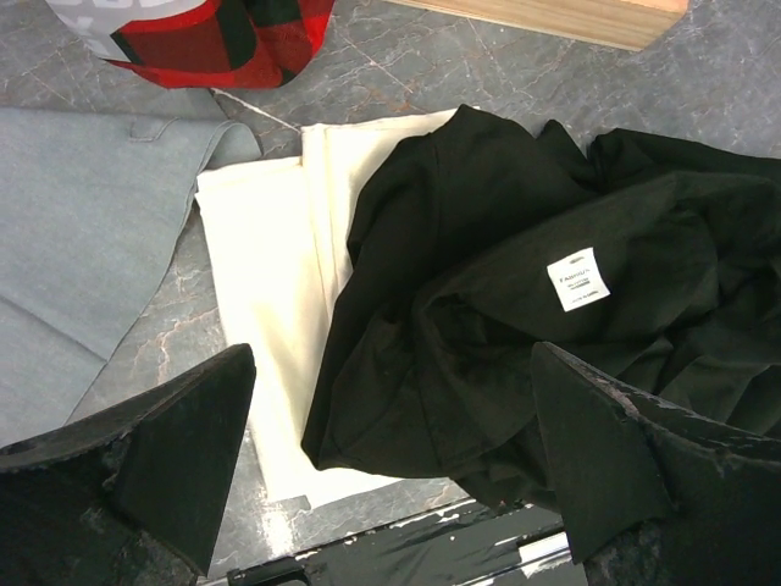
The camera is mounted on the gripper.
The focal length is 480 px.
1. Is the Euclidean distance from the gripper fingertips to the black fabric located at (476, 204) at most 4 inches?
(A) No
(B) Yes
A
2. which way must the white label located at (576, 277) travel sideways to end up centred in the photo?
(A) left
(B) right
A
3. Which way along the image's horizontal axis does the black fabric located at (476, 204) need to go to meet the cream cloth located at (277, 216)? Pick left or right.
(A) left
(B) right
A
